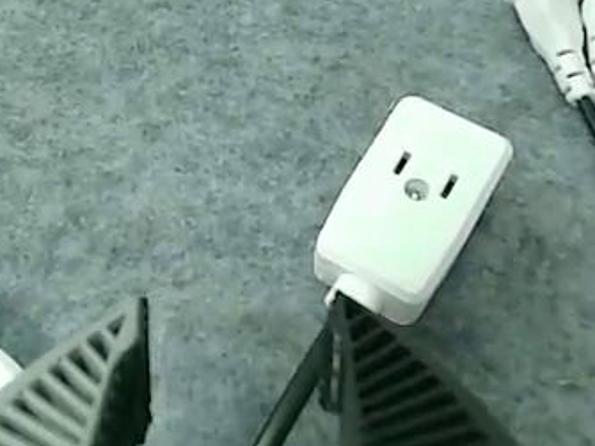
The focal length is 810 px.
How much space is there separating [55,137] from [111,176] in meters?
0.015

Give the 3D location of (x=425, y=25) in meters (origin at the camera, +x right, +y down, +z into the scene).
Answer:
(0.030, -0.046, 0.190)

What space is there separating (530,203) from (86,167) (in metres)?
0.095

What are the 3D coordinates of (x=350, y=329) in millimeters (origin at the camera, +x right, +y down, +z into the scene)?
(8, 16, 121)

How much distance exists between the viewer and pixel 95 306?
0.524 feet

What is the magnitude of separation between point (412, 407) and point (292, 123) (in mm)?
89

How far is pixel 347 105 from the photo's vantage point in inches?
7.14

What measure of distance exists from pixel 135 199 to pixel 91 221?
0.034 ft

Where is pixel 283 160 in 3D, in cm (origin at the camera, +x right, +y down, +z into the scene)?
(-0.3, -1.4, 17.5)

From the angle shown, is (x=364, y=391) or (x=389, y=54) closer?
(x=364, y=391)

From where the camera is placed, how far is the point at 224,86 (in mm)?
179

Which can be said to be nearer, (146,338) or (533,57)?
(146,338)

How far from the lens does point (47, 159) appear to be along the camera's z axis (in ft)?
0.556

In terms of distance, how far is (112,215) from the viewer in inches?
6.57

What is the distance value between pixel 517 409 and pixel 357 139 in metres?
0.064

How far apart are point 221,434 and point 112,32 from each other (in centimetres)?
9.2

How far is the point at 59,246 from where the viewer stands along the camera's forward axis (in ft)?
0.537

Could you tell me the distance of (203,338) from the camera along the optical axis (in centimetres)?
16.0

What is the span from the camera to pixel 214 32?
0.602ft

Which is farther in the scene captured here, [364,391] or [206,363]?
[206,363]

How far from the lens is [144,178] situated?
0.559ft
